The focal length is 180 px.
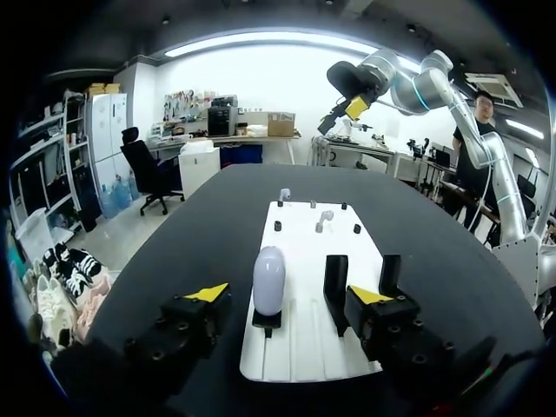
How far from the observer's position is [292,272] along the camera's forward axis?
19.5cm

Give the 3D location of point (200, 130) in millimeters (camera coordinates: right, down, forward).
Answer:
(-1559, -1517, 2618)

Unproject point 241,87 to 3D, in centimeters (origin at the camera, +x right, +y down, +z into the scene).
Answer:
(-80.3, -216.2, 236.9)

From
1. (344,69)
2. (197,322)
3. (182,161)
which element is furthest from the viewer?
(182,161)

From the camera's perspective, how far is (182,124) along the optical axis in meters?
2.55

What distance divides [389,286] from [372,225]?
0.557 feet

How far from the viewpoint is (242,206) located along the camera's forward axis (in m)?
0.35

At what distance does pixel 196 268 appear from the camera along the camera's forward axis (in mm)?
197

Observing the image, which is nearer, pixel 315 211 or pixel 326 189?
pixel 315 211

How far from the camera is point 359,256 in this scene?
22.1cm

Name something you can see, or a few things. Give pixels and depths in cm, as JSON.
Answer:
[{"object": "case", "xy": [268, 281], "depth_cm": 11.8}]

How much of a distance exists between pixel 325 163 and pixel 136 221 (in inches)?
98.48

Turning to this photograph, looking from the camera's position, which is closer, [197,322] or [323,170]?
[197,322]

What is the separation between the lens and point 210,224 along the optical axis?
28.6cm

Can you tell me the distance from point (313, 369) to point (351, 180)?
542 millimetres

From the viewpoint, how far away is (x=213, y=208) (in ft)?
1.10

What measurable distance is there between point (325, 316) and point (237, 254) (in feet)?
0.44

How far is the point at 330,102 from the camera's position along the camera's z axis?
2507mm
